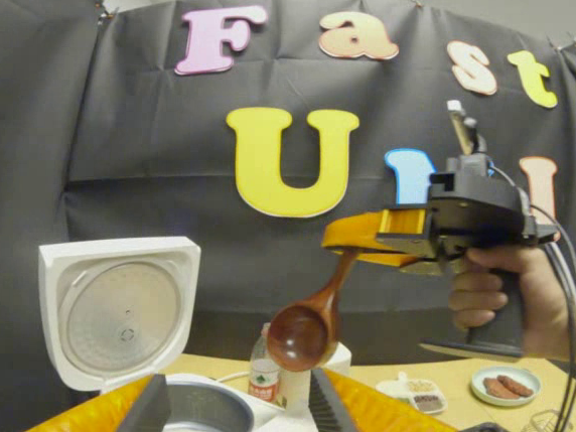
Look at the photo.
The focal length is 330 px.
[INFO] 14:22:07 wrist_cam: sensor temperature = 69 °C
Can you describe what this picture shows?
A hand-held gripper holds a wooden spoon near an open white cooker on a table with a bottle and some food, in front of a black curtain decorated with colorful letters.
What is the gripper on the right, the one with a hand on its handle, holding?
A brown wooden spoon
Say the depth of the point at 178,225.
86.4 cm
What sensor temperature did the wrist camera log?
69 °C
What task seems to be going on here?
Someone seems to be using hand-held grippers to scoop or serve food from the open cooker.
